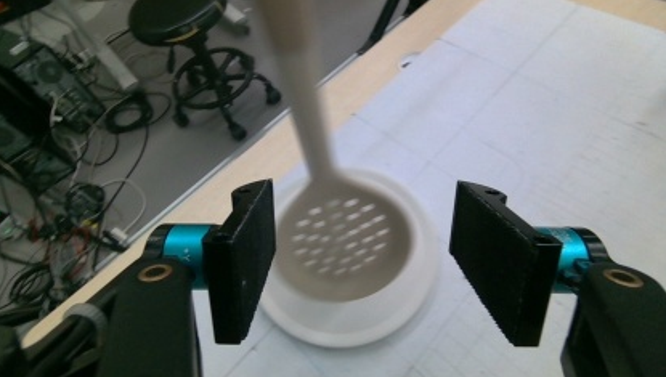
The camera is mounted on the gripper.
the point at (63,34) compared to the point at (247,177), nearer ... The point at (247,177)
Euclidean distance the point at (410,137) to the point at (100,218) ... 1230mm
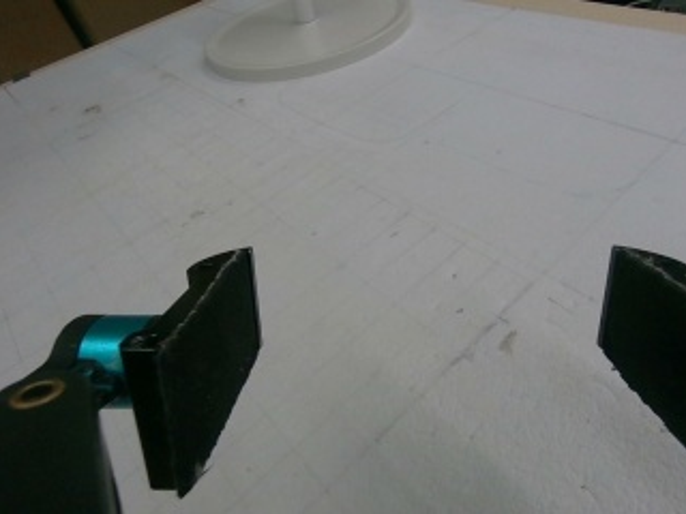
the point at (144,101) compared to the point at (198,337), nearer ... The point at (198,337)
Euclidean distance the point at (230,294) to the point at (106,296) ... 195mm
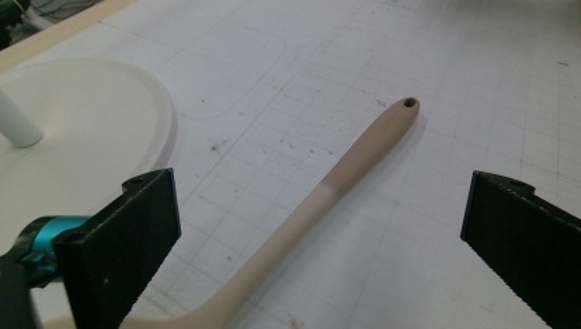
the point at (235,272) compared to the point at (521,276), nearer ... The point at (521,276)
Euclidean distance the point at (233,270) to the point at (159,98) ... 163mm
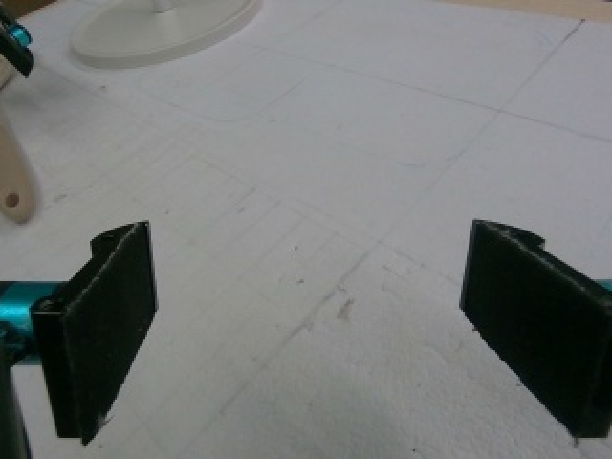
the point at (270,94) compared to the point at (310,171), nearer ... The point at (310,171)
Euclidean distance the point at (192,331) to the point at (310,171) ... 113mm
